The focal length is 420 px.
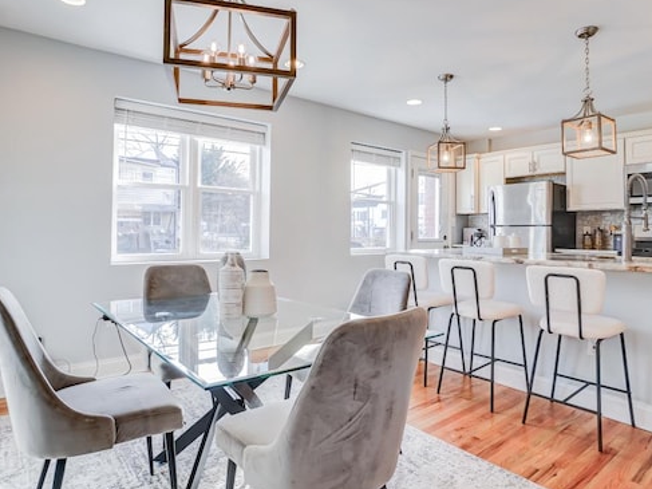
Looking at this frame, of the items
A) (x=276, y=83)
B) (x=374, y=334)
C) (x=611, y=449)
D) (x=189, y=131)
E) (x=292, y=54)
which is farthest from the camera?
(x=189, y=131)

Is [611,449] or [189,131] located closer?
[611,449]

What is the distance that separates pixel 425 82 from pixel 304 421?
349cm

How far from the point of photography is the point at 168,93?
3.40 metres

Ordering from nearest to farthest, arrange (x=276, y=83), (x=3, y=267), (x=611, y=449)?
(x=276, y=83) < (x=611, y=449) < (x=3, y=267)

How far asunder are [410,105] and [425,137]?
1.19 metres

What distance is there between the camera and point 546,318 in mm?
2536

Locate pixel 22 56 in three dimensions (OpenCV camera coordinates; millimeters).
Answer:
(-2071, -1277, 2818)

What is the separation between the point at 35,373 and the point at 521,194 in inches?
203

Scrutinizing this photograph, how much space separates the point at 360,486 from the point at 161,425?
31.2 inches

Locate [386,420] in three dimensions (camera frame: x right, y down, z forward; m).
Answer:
(0.17, 0.49, 1.19)

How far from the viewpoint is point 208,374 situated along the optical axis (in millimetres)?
1275

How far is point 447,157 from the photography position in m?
3.52

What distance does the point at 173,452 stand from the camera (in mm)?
1634

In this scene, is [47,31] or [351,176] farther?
[351,176]

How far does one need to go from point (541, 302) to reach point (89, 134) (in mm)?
3262

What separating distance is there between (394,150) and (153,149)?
291cm

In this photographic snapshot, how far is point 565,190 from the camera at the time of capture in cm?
516

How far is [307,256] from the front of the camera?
4.34 meters

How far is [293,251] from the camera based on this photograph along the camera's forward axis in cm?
422

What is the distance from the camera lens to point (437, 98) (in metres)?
4.29

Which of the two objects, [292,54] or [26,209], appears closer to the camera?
[292,54]

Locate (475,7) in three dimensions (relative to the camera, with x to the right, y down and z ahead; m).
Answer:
(0.89, -1.41, 2.57)
